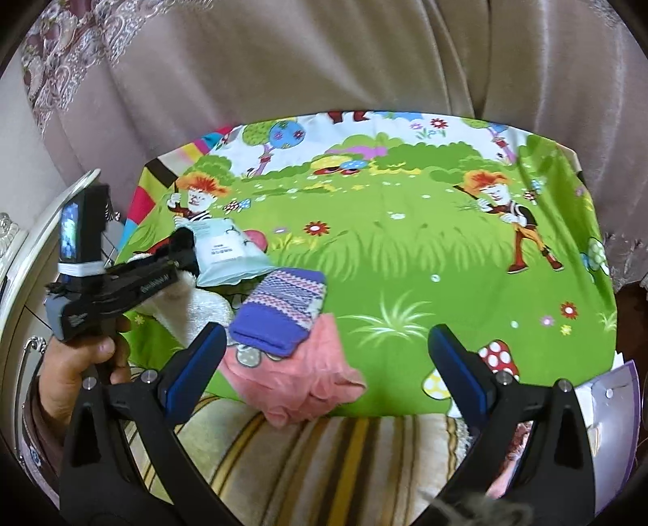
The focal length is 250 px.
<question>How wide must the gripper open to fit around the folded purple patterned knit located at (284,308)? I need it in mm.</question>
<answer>72 mm</answer>
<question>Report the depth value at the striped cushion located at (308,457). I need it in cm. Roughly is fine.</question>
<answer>14 cm</answer>
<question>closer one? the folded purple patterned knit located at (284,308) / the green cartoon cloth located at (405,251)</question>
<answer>the folded purple patterned knit</answer>
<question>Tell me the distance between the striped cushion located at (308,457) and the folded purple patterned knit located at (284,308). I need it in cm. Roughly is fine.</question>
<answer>14 cm</answer>
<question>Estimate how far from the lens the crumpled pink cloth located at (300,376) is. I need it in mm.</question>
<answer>193 mm</answer>
